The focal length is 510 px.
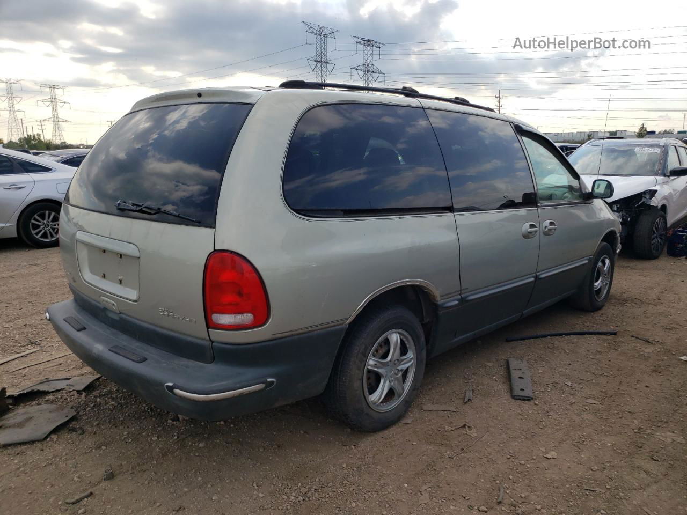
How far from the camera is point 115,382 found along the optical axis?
2.49m

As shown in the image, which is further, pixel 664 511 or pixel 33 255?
pixel 33 255

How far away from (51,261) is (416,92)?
5.83 m

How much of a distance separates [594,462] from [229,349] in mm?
1995

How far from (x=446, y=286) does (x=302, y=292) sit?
3.62ft

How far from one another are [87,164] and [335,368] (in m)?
1.92

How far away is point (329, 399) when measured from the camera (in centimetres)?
268

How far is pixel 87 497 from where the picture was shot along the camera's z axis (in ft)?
7.72

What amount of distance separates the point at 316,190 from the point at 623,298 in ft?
15.0

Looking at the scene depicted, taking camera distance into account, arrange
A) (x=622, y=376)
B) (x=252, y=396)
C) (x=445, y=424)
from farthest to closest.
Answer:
(x=622, y=376) > (x=445, y=424) > (x=252, y=396)

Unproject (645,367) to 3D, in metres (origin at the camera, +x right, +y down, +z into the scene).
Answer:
(2.29, 0.83, 3.83)

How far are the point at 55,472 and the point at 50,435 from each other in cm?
38

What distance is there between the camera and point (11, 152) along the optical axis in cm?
773

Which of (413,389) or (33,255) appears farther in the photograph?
(33,255)

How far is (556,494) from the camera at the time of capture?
2432mm

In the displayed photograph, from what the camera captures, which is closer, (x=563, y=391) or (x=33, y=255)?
(x=563, y=391)

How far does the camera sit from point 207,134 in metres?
2.41

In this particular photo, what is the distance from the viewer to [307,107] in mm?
2531

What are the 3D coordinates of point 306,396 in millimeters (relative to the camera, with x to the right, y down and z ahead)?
(-183, 681, 2484)

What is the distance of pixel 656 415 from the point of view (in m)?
3.15

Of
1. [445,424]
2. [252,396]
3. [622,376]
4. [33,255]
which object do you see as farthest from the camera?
[33,255]

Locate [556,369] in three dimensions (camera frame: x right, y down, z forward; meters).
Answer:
(1.59, 0.84, 3.77)

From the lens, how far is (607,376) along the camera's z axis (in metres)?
3.68
